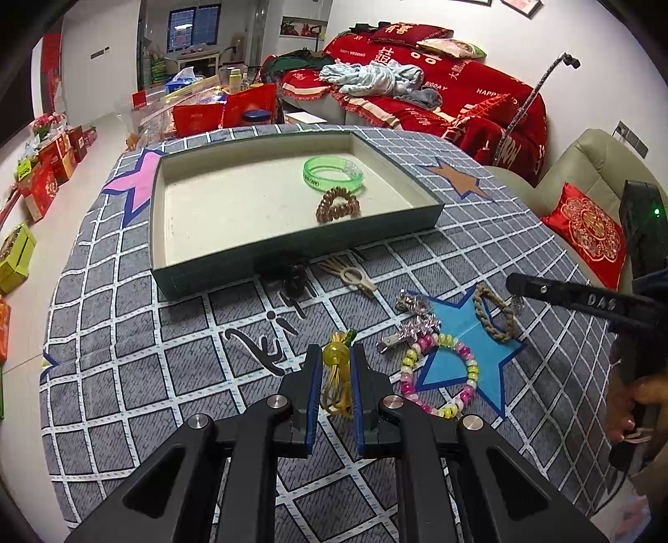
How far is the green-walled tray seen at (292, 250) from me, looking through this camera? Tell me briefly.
It's 20.0 centimetres away.

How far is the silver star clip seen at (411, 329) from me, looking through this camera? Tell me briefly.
It's 18.6 centimetres away.

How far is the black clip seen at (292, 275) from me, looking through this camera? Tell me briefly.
It's 20.3 centimetres away.

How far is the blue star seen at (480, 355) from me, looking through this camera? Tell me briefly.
It's 18.9 centimetres away.

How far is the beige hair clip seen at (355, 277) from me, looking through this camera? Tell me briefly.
It's 21.4 centimetres away.

